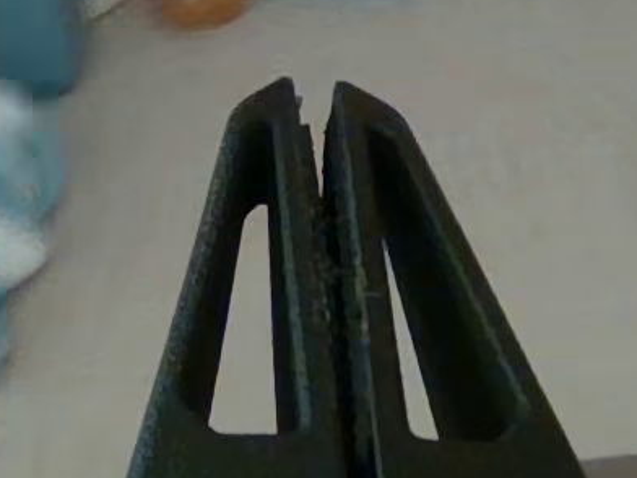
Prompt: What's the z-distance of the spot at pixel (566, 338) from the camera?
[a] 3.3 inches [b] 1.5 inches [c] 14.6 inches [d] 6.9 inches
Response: c

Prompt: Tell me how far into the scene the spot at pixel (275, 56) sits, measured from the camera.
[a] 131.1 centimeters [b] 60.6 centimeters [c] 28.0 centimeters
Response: b

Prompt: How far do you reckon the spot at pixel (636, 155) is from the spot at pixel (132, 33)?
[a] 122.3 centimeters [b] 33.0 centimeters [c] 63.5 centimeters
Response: b

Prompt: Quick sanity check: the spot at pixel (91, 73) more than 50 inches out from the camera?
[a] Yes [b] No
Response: b

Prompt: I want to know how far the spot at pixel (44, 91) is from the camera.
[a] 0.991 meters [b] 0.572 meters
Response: b

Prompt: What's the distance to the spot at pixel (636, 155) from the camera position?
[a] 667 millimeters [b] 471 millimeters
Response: b

